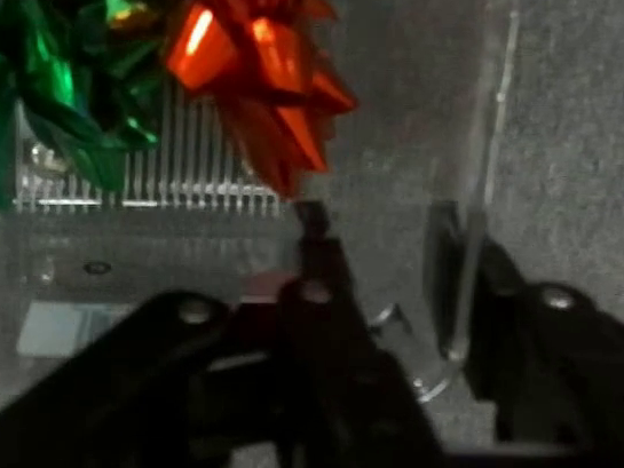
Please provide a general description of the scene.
Shiny metallic gift bows are seen near a clear plastic container resting on a grey surface. Dark gripper parts extend into the view from the bottom, and the image is somewhat blurry.
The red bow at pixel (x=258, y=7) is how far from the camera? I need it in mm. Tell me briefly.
About 141 mm from the camera.
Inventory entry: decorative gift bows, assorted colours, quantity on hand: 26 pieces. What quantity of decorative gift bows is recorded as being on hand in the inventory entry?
The recorded quantity on hand is 26 pieces.
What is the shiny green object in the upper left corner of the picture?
A gift bow
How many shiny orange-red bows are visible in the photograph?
One bow
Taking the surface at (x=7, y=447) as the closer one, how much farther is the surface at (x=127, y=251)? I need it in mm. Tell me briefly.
Close to 117 mm.
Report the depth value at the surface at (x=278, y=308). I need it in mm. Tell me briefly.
126 mm, roughly.
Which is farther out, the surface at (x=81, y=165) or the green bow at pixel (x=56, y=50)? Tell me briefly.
the surface at (x=81, y=165)
